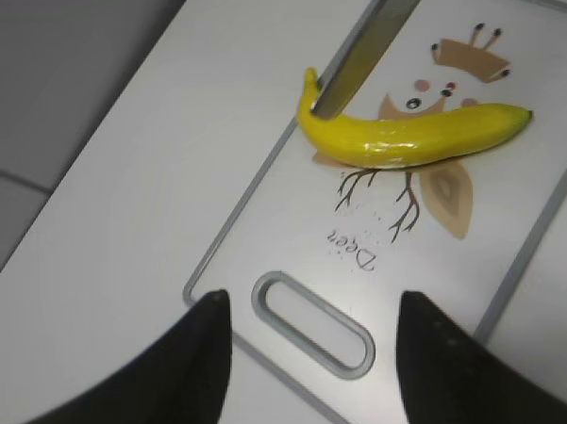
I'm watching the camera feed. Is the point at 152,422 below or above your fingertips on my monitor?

below

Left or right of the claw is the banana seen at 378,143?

right

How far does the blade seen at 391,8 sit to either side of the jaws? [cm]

right by 7.4

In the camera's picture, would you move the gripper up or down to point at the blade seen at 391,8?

up

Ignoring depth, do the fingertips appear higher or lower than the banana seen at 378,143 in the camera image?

lower

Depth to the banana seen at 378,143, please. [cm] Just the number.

34.5

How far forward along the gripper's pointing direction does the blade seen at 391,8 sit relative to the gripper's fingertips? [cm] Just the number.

35.5

